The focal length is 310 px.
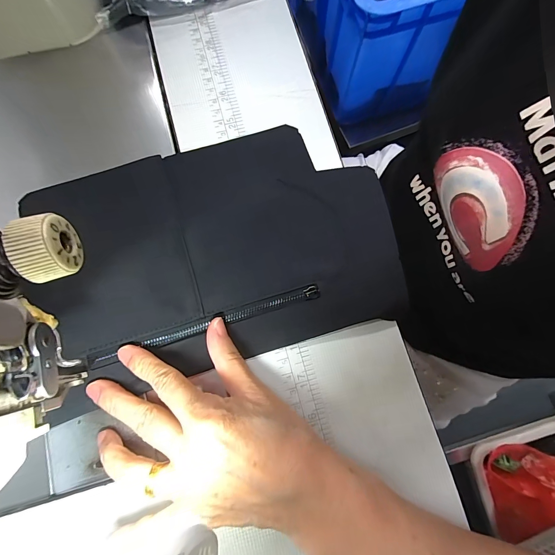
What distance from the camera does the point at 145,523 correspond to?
6.45 inches

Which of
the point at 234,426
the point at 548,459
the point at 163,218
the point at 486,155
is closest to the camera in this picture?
the point at 234,426

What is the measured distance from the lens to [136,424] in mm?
181

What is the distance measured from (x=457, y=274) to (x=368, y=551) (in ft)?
0.645

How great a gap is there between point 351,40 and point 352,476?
46.3 cm

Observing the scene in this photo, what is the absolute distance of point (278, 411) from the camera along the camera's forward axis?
17.8 centimetres

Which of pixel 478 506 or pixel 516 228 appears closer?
pixel 516 228

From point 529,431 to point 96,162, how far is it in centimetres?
102.5

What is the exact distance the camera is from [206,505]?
16.0 cm

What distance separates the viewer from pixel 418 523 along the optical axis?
16.3 centimetres

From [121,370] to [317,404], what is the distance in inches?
5.14

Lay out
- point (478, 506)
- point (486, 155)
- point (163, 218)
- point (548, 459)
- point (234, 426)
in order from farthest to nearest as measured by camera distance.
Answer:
point (478, 506)
point (548, 459)
point (163, 218)
point (486, 155)
point (234, 426)

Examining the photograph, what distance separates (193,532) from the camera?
9.5 cm

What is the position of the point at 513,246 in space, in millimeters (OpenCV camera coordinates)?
(135, -18, 179)

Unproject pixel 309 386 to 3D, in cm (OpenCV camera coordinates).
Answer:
(2.1, 7.3, 20.9)

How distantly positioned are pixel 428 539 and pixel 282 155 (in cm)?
25.2

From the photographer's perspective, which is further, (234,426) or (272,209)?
(272,209)

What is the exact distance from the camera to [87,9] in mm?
244

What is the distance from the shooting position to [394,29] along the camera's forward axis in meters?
0.377

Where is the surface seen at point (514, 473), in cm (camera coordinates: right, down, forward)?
(54.5, 45.2, 71.8)

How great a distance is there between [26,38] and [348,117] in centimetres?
43.6

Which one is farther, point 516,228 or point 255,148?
point 255,148

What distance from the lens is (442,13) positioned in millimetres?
376
